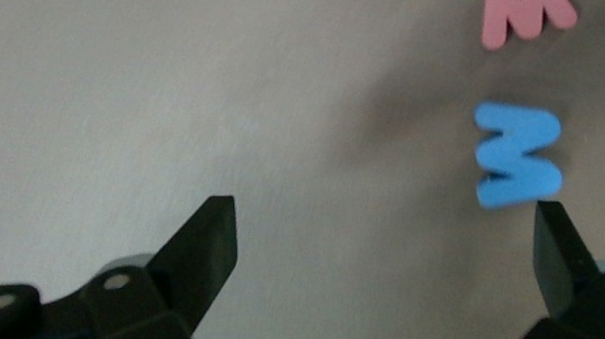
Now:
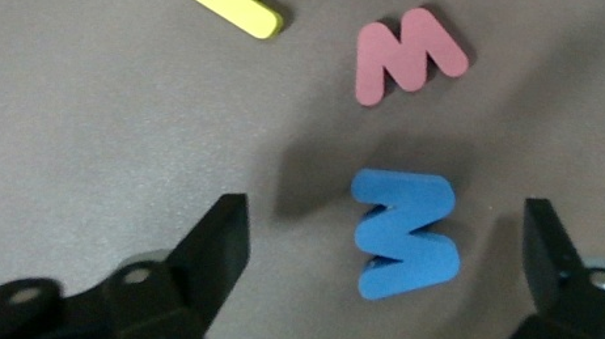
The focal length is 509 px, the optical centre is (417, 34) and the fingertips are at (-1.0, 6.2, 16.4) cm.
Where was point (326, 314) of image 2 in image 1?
[447, 219]
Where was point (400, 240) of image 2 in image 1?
[512, 161]
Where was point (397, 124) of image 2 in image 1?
[514, 65]
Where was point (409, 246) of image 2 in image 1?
[519, 166]
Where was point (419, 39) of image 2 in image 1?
out of view
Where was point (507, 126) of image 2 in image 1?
out of view
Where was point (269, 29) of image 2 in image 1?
out of view
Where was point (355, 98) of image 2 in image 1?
[481, 43]
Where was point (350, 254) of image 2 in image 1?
[470, 169]
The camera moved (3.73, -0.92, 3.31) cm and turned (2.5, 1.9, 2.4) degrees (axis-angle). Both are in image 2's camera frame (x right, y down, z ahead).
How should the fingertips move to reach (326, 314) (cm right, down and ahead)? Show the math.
Same point in image 1: (447, 219)
Lens distortion: small
With the camera's turn undone = (447, 219) rotated by (-2.5, -1.9, -2.4) degrees = (439, 243)
Shift in x = 439 - 326 = 113 px
Pixels from centre = 439 - 417 = 22 px
Depth = (focal length * move right - pixels from centre * move ahead) / shift = (509 * 3.73 - 22 * 3.31) / 113 = (1898.57 - 72.82) / 113 = 1825.75 / 113 = 16.2 cm
Right of the camera = (x - centre x) * depth / focal length = (326 - 417) * 16.2 / 509 = -2.9 cm
Down from the camera = (y - centre y) * depth / focal length = (314 - 34) * 16.2 / 509 = 8.9 cm
Offset = (right, down, depth) - fingertips = (-2.9, 8.9, 16.2) - (-1.0, 6.2, 16.4) = (-1.9, 2.7, -0.2) cm
Between the fingers? no
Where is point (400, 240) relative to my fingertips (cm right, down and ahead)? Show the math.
Same point in image 1: (512, 161)
Lens distortion: small
With the camera's turn undone = (512, 161) rotated by (-2.5, -1.9, -2.4) degrees = (501, 180)
Shift in x = 501 - 400 = 101 px
Pixels from centre = 501 - 417 = 84 px
Depth = (focal length * move right - pixels from centre * move ahead) / shift = (509 * 3.73 - 84 * 3.31) / 101 = (1898.57 - 278.04) / 101 = 1620.53 / 101 = 16.0 cm
Right of the camera = (x - centre x) * depth / focal length = (400 - 417) * 16.0 / 509 = -0.5 cm
Down from the camera = (y - centre y) * depth / focal length = (240 - 34) * 16.0 / 509 = 6.5 cm
Offset = (right, down, depth) - fingertips = (-0.5, 6.5, 16.0) - (-1.0, 6.2, 16.4) = (0.5, 0.3, -0.4) cm
Between the fingers? yes
